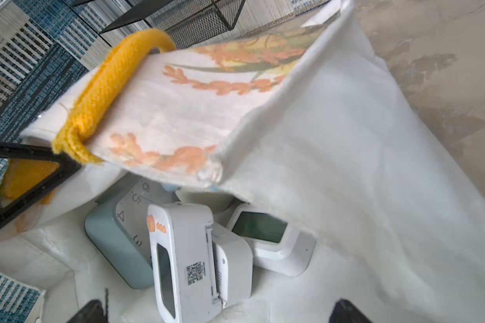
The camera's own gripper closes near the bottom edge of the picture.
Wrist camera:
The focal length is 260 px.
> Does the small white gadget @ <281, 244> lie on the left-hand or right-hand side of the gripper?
Right.
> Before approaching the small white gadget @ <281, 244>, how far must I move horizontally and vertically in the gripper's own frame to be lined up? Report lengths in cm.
Right: 5.4 centimeters / down: 7.1 centimeters.
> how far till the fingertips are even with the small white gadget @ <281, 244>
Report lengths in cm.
Approx. 11.6 centimeters.
